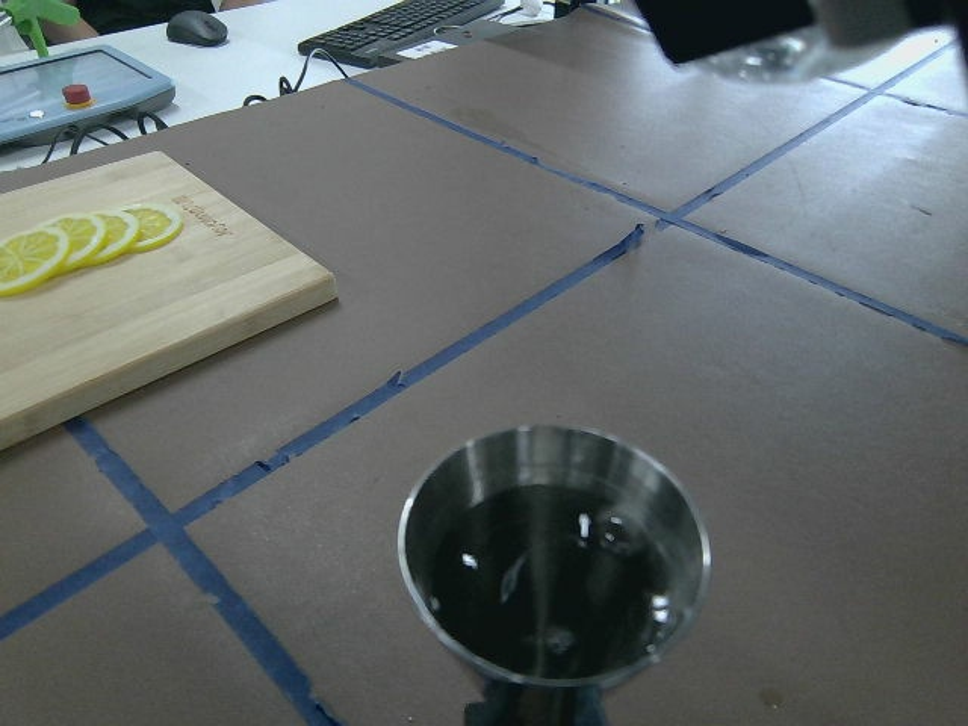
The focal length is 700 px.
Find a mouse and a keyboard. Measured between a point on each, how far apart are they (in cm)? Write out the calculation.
Mouse: at (189, 26), depth ~ 112.4 cm
Keyboard: at (404, 23), depth ~ 117.8 cm
Offset across the image ~ 34.0 cm
Depth offset = 117.8 - 112.4 = 5.4 cm
Straight-line distance = sqrt(offset across the image**2 + depth offset**2) = sqrt(34.0**2 + 5.4**2) = 34.4 cm
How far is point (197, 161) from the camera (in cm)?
57.0
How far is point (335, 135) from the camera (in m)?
0.619
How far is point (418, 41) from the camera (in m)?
1.091
